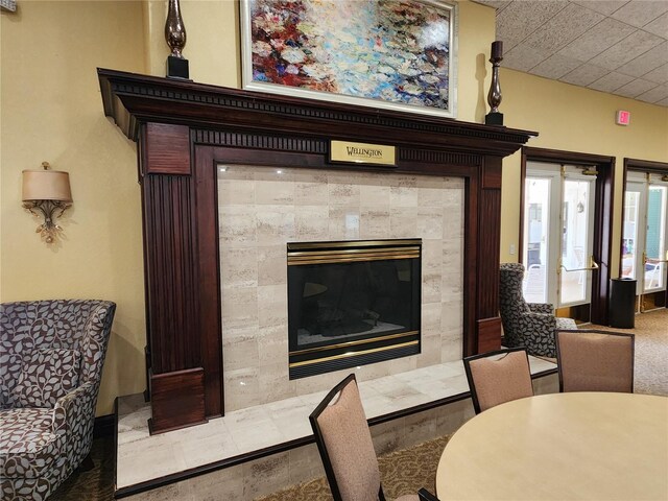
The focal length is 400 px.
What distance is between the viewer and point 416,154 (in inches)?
120

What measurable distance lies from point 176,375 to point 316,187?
4.87 ft

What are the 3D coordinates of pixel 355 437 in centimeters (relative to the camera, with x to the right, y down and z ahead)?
(8, 69, 147)

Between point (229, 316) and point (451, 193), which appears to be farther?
point (451, 193)

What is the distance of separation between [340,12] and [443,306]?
235 cm

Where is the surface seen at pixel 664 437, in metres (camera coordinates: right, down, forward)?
(1.22, 0.69, 1.47)

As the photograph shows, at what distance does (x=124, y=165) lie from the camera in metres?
2.78

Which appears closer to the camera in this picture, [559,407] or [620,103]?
[559,407]

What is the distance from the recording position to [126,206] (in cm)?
280

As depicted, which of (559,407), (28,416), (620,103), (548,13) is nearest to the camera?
(559,407)

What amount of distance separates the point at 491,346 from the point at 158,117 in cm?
313

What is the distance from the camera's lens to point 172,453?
2102 millimetres

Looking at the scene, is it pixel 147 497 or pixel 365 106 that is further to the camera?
pixel 365 106

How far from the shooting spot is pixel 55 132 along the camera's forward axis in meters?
2.59

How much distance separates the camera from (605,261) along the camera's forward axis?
5.38 m

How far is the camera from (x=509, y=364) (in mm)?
2021

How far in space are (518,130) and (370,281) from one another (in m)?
1.76

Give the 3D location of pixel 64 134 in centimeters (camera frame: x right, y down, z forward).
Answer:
(-177, -76, 261)

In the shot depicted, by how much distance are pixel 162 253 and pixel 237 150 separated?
0.76m

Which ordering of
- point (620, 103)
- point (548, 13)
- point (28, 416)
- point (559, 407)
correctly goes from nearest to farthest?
point (559, 407)
point (28, 416)
point (548, 13)
point (620, 103)

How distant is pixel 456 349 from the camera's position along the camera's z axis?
3441 mm

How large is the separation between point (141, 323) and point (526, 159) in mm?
4225

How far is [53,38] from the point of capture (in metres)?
2.57
